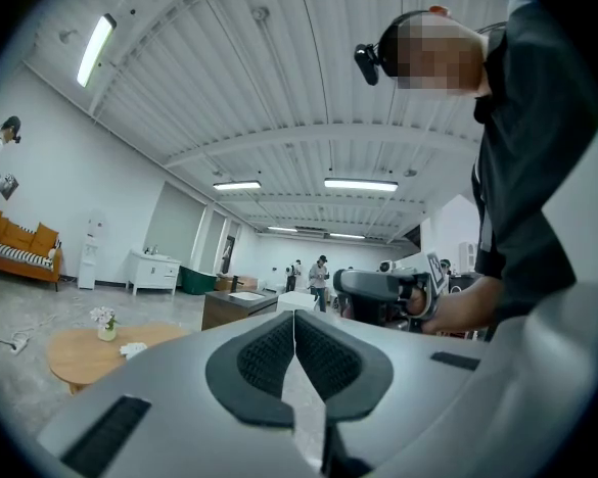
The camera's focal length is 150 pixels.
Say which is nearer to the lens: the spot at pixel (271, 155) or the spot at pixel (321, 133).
Depth-wise, of the spot at pixel (271, 155) and the spot at pixel (321, 133), the nearer is the spot at pixel (321, 133).

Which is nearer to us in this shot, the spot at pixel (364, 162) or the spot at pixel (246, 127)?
Checking the spot at pixel (364, 162) against the spot at pixel (246, 127), the one with less depth is the spot at pixel (246, 127).

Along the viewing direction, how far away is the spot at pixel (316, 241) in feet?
From where the picture was taken, the spot at pixel (316, 241) is about 17.4 ft away.

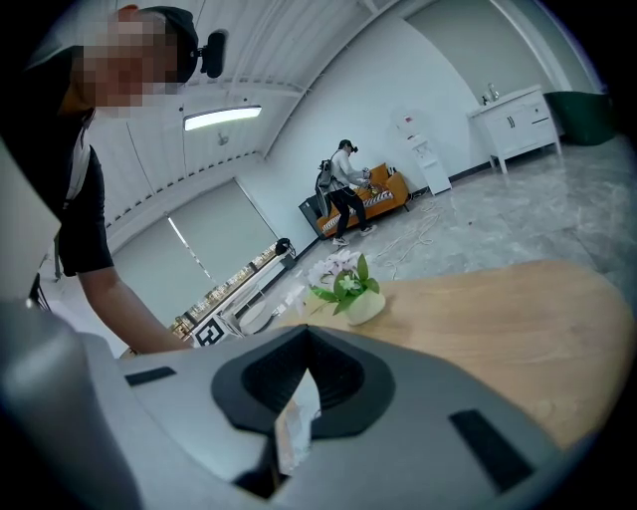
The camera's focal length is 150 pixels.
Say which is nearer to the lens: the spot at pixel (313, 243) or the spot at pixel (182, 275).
Depth-wise, of the spot at pixel (313, 243) and the spot at pixel (182, 275), the nearer is the spot at pixel (182, 275).

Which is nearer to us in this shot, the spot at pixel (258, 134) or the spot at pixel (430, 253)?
Checking the spot at pixel (258, 134) against the spot at pixel (430, 253), the one with less depth is the spot at pixel (430, 253).

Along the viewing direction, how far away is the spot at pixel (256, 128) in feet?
From where the picture was taken, the spot at pixel (256, 128) is about 8.3 ft away.

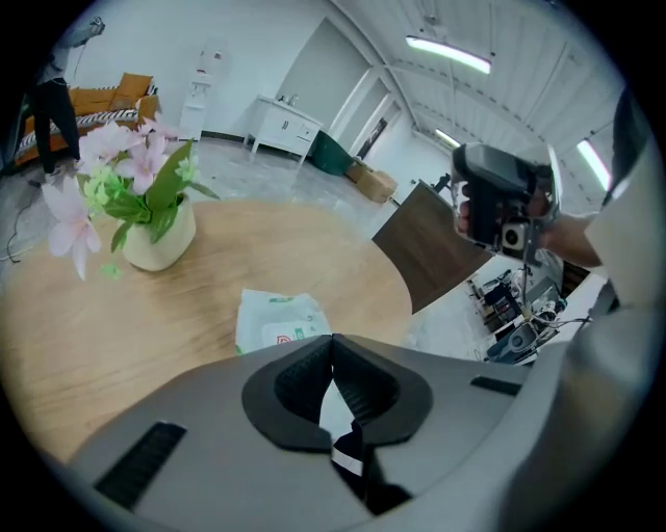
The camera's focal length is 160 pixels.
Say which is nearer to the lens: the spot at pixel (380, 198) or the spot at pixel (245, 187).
Depth-wise, of the spot at pixel (380, 198) and the spot at pixel (245, 187), the nearer is the spot at pixel (245, 187).

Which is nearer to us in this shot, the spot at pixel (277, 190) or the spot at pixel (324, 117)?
Checking the spot at pixel (277, 190) against the spot at pixel (324, 117), the one with less depth is the spot at pixel (277, 190).

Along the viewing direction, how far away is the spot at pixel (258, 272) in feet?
From where the picture was taken, the spot at pixel (258, 272) is about 0.8 ft away.

